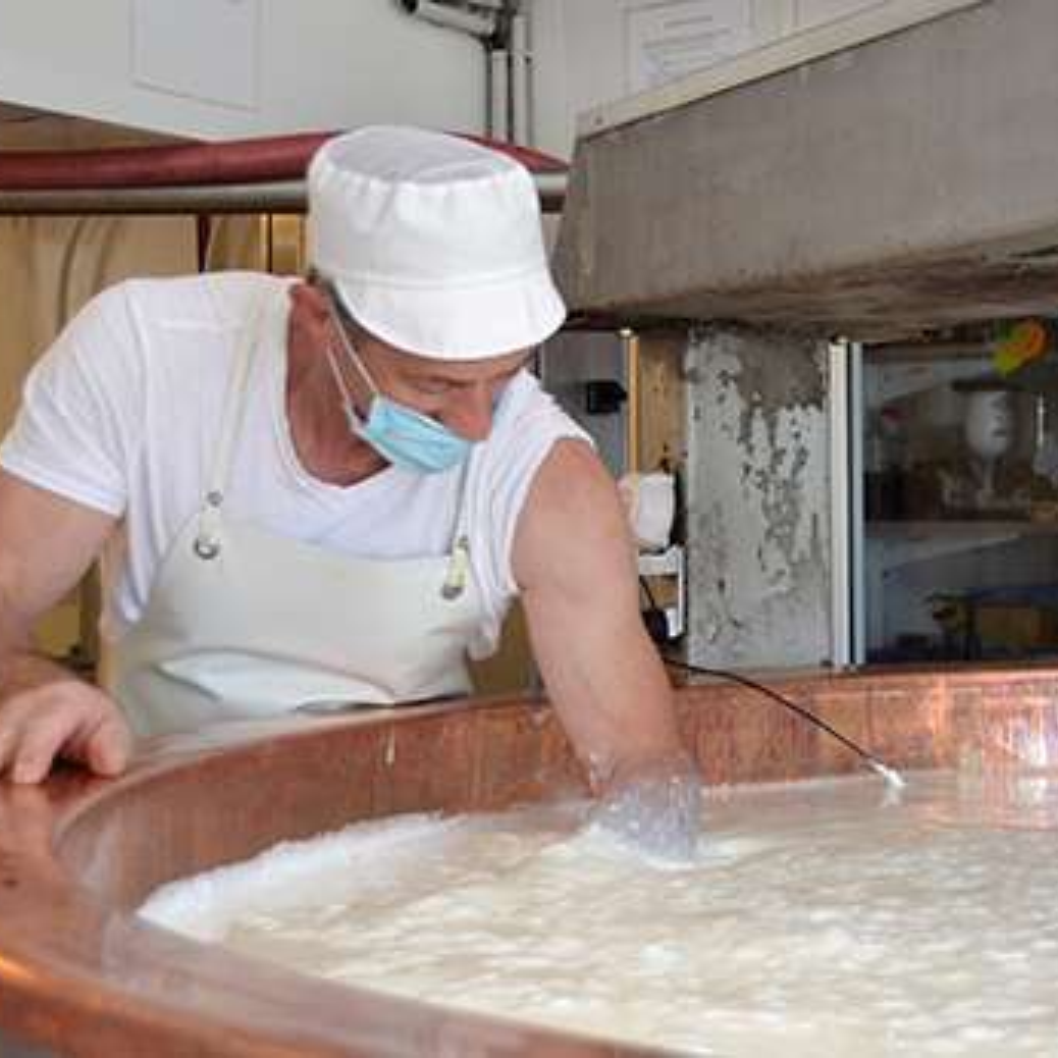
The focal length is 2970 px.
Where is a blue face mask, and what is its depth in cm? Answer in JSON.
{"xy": [399, 426], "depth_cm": 298.8}
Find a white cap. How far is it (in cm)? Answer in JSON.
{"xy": [432, 243], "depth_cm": 291.2}
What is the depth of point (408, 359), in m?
2.951
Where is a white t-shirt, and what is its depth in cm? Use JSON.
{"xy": [169, 432], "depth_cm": 310.5}
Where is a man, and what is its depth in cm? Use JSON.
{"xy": [304, 496], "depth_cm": 312.6}
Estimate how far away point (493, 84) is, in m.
4.944
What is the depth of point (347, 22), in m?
4.676
